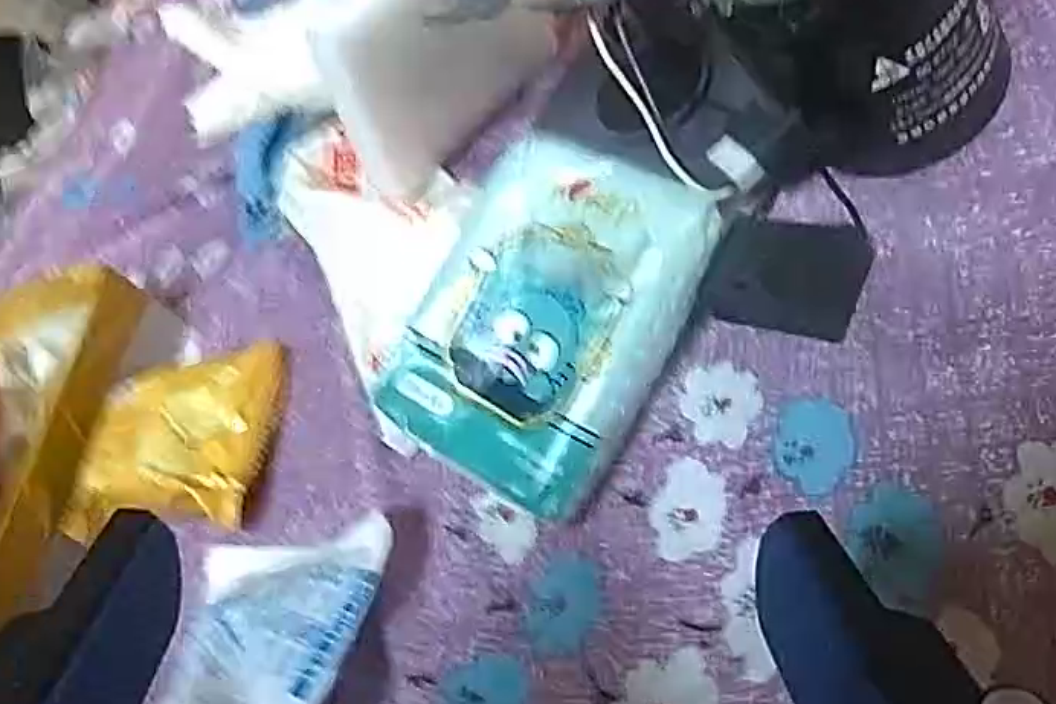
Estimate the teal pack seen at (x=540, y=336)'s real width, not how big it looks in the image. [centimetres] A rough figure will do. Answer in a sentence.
The real-world width of the teal pack seen at (x=540, y=336) is close to 5 cm.
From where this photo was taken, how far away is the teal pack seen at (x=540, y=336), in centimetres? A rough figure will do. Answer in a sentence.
The distance from the camera to the teal pack seen at (x=540, y=336) is 20 cm.
